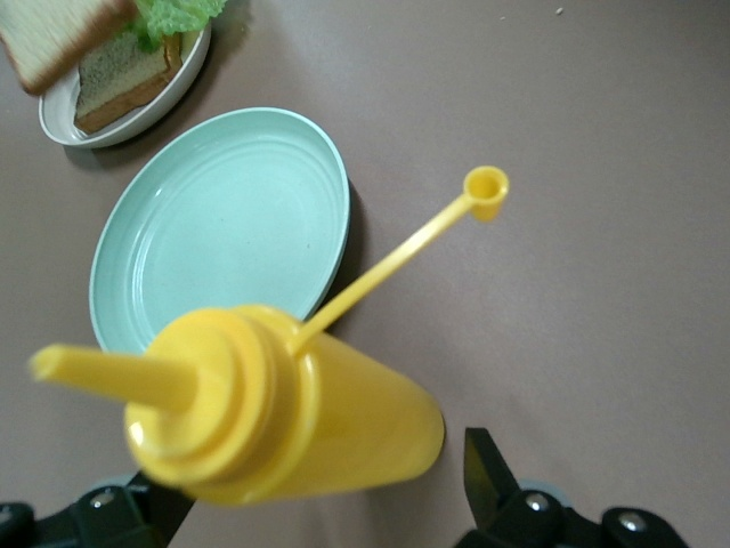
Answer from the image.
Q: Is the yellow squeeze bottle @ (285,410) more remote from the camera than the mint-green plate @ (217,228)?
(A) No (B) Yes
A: A
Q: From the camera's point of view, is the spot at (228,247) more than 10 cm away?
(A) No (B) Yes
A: B
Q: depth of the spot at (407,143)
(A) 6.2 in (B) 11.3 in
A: B
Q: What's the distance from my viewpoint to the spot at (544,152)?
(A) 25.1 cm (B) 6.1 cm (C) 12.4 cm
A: A
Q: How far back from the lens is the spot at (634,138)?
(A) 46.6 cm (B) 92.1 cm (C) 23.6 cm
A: C
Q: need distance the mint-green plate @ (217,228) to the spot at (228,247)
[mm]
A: 20 mm
